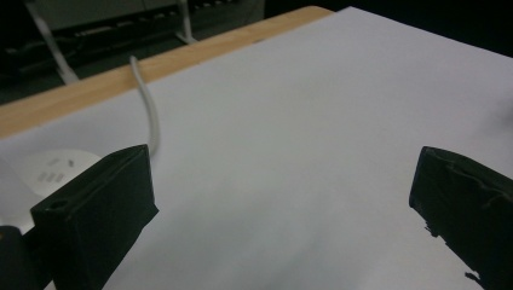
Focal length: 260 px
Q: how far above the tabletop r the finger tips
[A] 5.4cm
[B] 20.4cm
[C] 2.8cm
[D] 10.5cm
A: D
